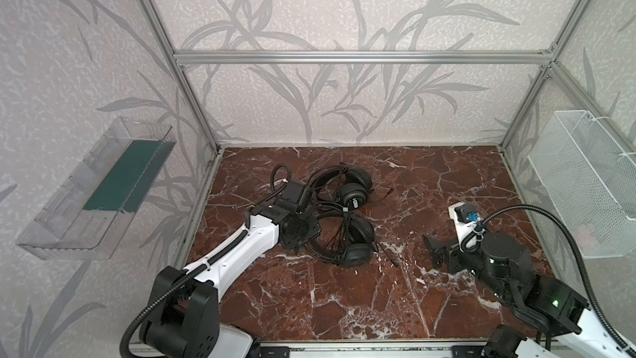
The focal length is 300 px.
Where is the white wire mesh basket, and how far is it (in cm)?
(610, 204), 64.1 cm
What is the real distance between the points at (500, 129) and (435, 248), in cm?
82.0
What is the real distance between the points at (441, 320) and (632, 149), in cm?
62.4
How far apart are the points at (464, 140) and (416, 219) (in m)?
0.46
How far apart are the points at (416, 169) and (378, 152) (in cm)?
16.3
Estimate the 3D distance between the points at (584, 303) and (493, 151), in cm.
83.2
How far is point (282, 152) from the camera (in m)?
1.22
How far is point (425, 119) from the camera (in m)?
1.19
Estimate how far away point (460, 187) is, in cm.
110.9
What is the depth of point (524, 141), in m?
1.16
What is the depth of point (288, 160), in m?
1.20
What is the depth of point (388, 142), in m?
1.28
